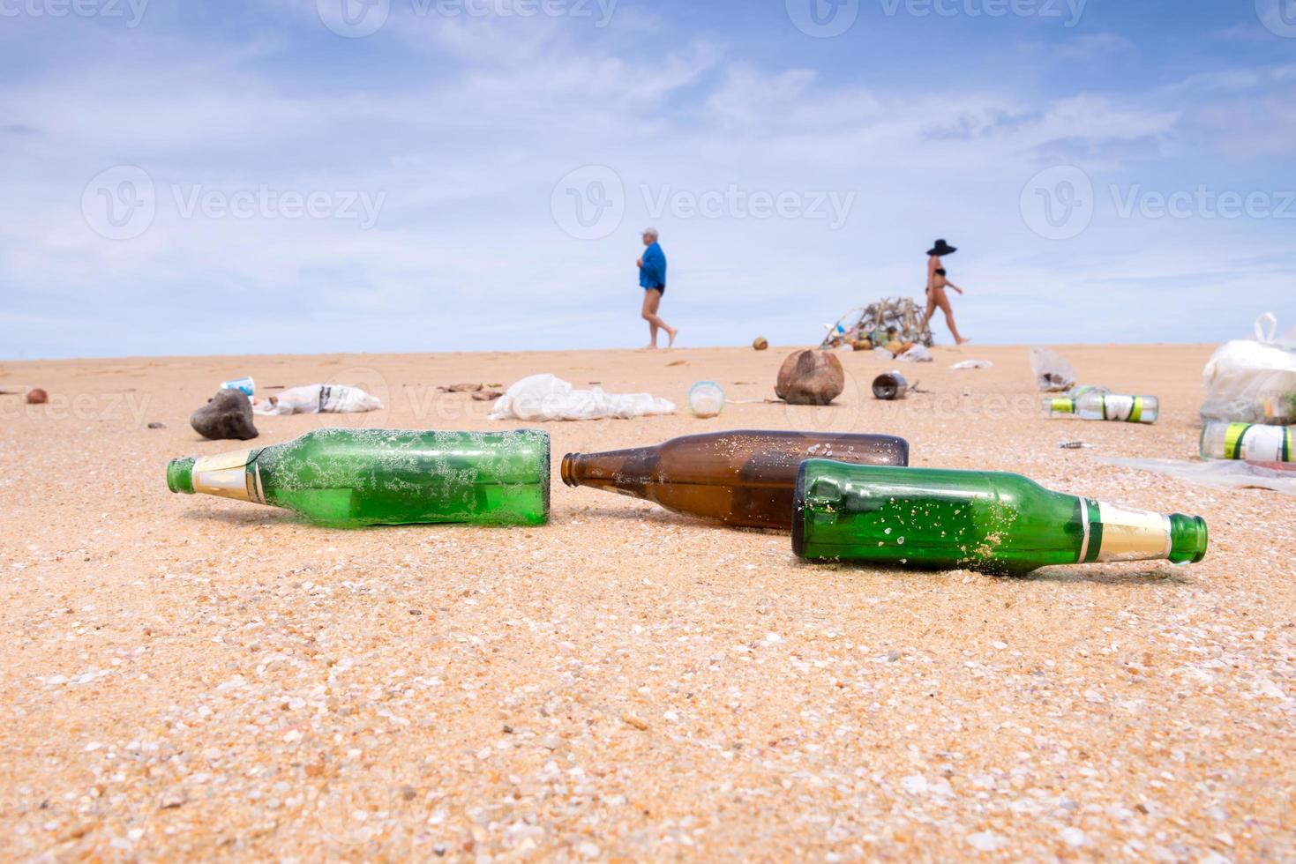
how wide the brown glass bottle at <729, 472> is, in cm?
7.3cm

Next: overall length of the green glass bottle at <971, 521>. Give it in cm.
27.1cm

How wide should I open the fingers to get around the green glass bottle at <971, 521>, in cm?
6.2cm

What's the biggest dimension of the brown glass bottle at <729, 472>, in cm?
27.4cm

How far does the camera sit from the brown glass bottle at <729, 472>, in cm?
92.4cm

